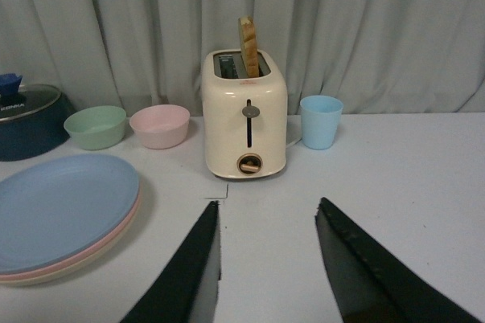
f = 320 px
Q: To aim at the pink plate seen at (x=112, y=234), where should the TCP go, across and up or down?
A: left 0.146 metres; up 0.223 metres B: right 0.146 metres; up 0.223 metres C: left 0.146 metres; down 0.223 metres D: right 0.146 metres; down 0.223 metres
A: C
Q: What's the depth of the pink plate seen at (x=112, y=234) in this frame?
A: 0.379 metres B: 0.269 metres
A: A
